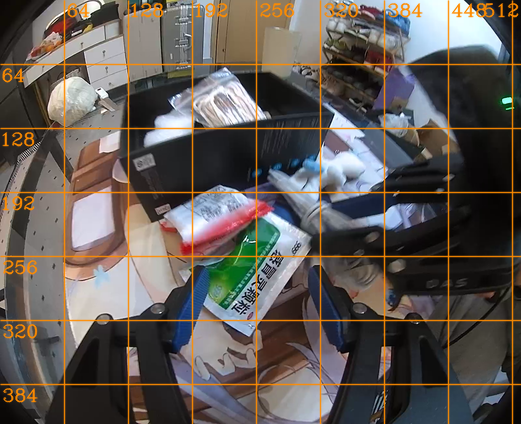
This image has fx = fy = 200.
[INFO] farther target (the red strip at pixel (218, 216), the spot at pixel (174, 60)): The spot at pixel (174, 60)
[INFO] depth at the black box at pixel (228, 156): 0.139 metres
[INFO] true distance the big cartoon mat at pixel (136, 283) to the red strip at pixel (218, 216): 0.085 metres
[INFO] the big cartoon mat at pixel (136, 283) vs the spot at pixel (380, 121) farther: The spot at pixel (380, 121)
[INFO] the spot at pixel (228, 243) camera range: 0.126 metres
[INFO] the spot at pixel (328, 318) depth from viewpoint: 0.077 metres
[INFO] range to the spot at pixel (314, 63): 1.618 metres
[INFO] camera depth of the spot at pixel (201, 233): 0.107 metres
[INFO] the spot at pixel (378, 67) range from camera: 0.916 metres
